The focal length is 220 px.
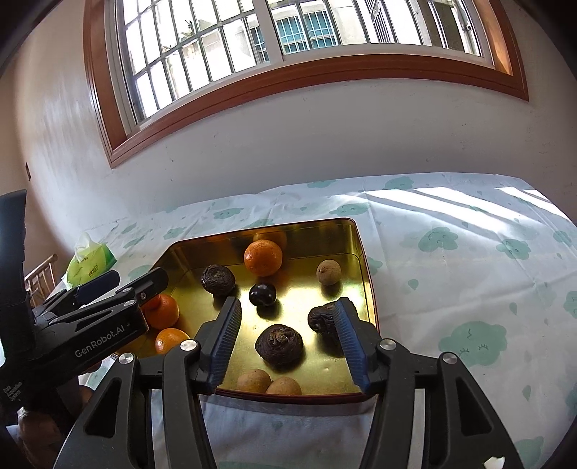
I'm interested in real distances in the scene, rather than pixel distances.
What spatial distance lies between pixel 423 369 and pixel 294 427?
0.103m

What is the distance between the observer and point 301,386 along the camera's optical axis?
14.0 cm

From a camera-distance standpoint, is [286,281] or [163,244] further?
[163,244]

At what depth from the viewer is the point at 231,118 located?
521mm

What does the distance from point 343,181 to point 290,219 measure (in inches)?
6.13

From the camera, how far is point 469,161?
420mm

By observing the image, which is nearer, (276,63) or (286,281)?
(286,281)

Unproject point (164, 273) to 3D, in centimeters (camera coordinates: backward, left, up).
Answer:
(-16.3, 10.1, -2.3)

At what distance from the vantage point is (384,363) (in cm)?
7.0

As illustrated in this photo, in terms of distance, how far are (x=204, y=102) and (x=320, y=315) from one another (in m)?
0.618

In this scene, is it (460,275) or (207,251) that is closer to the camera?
(460,275)

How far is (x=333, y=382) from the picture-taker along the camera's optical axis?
136 mm

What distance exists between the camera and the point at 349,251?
24.2cm

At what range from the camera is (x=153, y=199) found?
2.433ft

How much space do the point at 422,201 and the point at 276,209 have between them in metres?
0.253

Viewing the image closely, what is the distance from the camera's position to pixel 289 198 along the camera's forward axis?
418 millimetres

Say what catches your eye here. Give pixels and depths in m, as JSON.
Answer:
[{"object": "wrinkled dark fruit", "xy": [280, 342], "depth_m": 0.152}]

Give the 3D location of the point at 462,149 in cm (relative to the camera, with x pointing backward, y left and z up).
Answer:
(-41.3, -46.5, 25.6)
